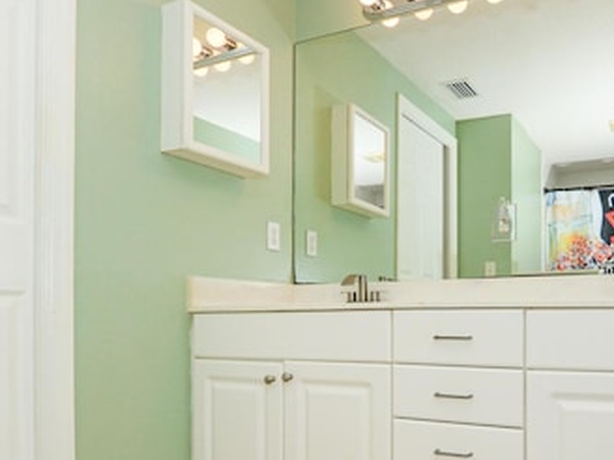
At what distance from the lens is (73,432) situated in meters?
1.73

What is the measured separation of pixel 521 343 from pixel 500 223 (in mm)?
639

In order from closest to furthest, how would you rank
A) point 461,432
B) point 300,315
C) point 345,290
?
point 461,432 → point 300,315 → point 345,290

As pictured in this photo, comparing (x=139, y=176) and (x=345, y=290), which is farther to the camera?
(x=345, y=290)

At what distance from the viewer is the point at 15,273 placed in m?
1.69

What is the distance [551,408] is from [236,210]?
4.45ft

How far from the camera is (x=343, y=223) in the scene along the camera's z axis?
2454mm

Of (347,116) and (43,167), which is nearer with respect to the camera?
(43,167)

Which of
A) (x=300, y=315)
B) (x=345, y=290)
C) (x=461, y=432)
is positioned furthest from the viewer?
(x=345, y=290)

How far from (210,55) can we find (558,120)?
121 centimetres

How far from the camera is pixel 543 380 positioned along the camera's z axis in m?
1.45

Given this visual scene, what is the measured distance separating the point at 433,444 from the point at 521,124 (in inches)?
45.8

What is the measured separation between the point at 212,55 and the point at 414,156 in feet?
2.60

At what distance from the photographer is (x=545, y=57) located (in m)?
2.07

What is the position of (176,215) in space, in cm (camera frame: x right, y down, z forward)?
(-42, -4, 209)

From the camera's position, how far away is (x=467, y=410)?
1560 millimetres

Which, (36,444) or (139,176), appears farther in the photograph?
(139,176)

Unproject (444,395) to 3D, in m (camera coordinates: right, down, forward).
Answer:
(0.38, 0.46, 1.60)

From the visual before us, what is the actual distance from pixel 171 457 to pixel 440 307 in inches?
41.0

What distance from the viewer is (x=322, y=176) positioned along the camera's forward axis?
2.52m

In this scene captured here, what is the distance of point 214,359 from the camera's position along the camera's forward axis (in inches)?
81.0

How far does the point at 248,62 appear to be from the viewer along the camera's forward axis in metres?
2.29

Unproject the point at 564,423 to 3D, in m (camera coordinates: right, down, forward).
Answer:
(0.65, 0.49, 1.40)
